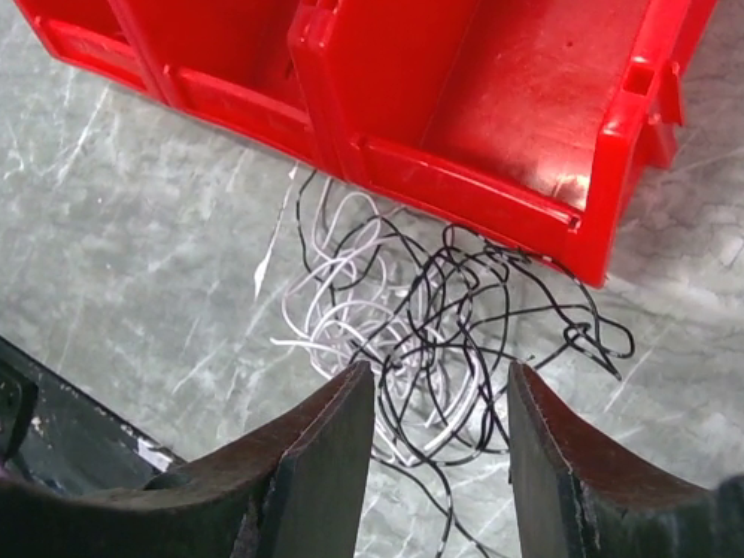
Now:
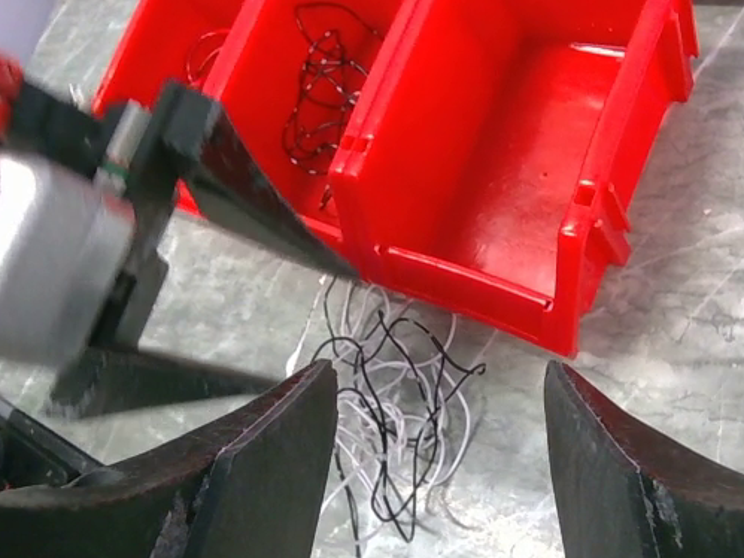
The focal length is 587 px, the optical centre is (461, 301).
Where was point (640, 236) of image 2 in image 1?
[689, 130]
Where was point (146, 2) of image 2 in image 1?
out of view
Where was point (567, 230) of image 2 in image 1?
[610, 128]
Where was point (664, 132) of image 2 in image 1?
out of view
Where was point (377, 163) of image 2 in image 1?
[352, 29]
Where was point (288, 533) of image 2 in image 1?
on the gripper
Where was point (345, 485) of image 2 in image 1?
hidden
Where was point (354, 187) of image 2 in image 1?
[322, 61]
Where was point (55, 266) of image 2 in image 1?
moved
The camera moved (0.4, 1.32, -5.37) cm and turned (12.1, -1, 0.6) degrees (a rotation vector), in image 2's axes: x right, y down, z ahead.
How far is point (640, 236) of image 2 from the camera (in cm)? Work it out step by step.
In image 1: (689, 130)
Lens distortion: small
Without the rotation = (689, 130) rotated by (-12.1, 1, -0.6) degrees = (691, 255)
Parallax in x = 691 - 640 = 51 px
Pixels from centre = 691 - 461 = 230 px
Depth = (focal length · move right - pixels from centre · move ahead) / parallax = (587 · 0.4 - 230 · (-5.37)) / 51 = (234.8 - (-1235.1)) / 51 = 1469.9 / 51 = 28.8 cm
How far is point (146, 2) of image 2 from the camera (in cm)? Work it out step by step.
In image 1: out of view, so can't triangulate
Estimated depth ≈ 39.1 cm
